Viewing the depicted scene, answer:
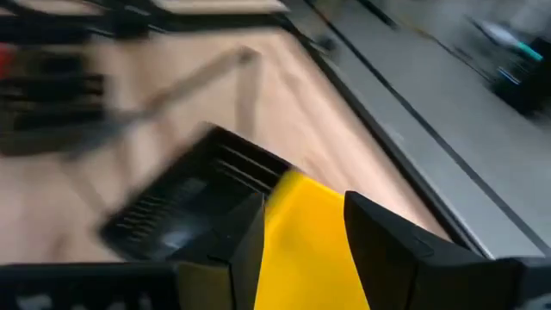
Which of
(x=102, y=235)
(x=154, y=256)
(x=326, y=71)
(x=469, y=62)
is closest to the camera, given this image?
(x=102, y=235)

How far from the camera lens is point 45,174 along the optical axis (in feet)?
1.195

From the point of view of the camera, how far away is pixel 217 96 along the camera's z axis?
0.517m

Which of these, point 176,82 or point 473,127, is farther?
point 473,127

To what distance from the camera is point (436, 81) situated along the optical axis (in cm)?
257.7

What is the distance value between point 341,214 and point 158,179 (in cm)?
18.0

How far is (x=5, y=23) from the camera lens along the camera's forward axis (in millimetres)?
519

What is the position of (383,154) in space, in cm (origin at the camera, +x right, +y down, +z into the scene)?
(18.0, -0.4, 49.1)

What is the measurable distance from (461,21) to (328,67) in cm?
393.6

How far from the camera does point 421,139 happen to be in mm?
2007

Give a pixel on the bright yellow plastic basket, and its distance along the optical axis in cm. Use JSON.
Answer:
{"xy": [309, 245], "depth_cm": 29.2}

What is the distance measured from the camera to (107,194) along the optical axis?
36.1 centimetres

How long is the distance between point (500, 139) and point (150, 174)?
2595mm

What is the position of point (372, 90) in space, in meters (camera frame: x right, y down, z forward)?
(0.752, -0.542, 2.305)

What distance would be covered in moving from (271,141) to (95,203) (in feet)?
0.859

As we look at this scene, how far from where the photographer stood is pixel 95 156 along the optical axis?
1.292 ft

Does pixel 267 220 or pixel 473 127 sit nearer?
pixel 267 220

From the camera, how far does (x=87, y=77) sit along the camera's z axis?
422mm
